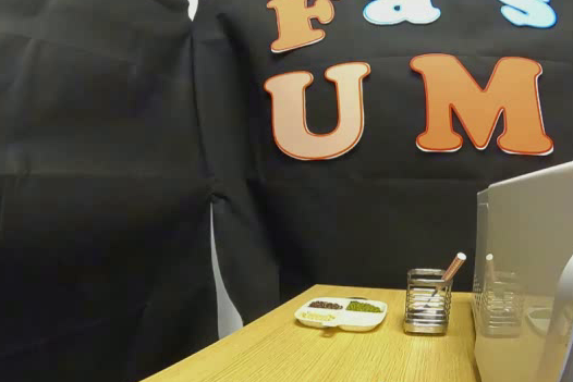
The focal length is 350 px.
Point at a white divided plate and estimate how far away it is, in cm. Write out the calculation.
Position in the image: (328, 319)
Edge pixels: (295, 314), (386, 314)
Size in pixels = 386 - 295 = 91 px
Actual size ≈ 16.8 cm
Distance from the camera = focal length × actual size / size in pixels = 350 × 16.8 / 91 = 64.6 cm
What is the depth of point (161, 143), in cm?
86.4
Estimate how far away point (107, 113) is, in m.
0.695
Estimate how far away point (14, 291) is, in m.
0.489
